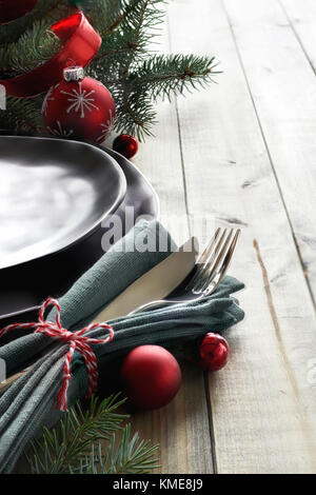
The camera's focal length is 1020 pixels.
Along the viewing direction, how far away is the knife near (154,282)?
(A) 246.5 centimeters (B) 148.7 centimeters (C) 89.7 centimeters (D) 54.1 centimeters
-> (C)
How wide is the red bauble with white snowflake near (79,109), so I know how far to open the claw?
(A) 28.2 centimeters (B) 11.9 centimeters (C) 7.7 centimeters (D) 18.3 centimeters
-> (C)
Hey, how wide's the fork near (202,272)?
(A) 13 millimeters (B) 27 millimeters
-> (B)
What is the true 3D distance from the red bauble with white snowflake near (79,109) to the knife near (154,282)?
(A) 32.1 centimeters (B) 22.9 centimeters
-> (A)
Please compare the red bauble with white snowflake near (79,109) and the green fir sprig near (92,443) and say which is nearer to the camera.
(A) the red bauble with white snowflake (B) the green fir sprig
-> (B)
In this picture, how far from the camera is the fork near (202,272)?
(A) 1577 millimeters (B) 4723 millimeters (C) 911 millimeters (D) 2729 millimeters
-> (C)
